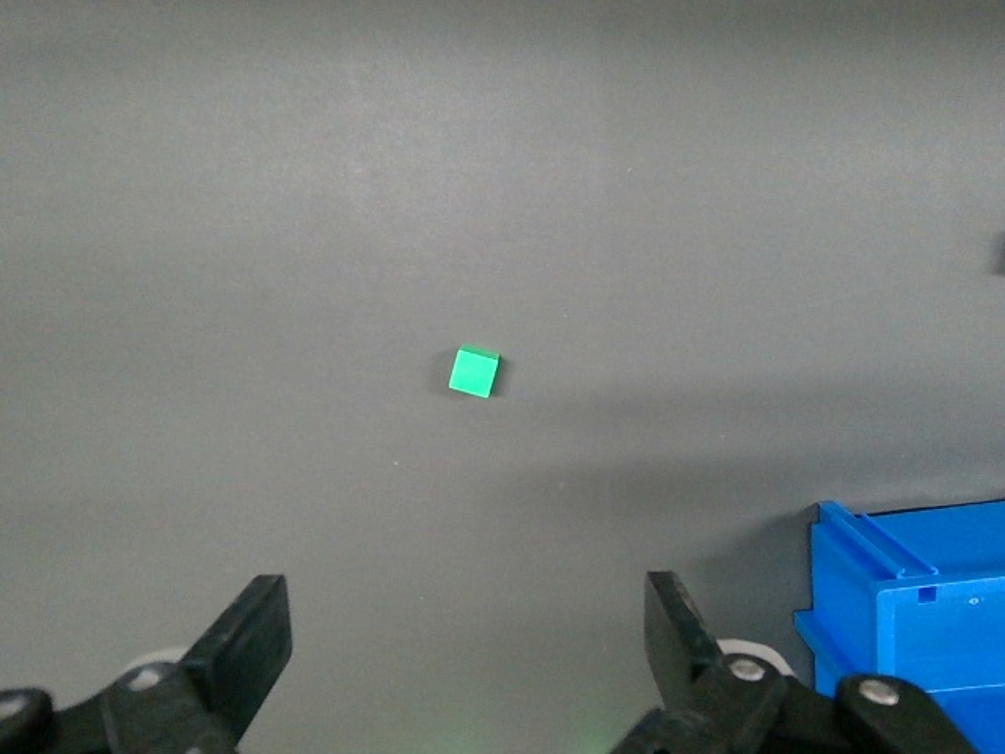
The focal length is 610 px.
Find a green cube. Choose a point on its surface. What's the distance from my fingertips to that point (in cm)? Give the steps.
Where the fingertips would meet: at (469, 613), depth ~ 16.4 cm
Green cube: at (476, 365), depth ~ 52.9 cm
Ahead = object depth - fingertip depth = 52.9 - 16.4 = 36.5 cm
Right of the fingertips ~ -1.6 cm
Down from the fingertips ~ -7.8 cm
Distance = sqrt(ahead**2 + right**2 + down**2) = sqrt(36.5**2 + (-1.6)**2 + (-7.8)**2) = 37.4 cm
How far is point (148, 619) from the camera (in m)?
0.632
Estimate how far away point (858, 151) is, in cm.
51.2
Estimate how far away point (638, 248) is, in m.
0.535
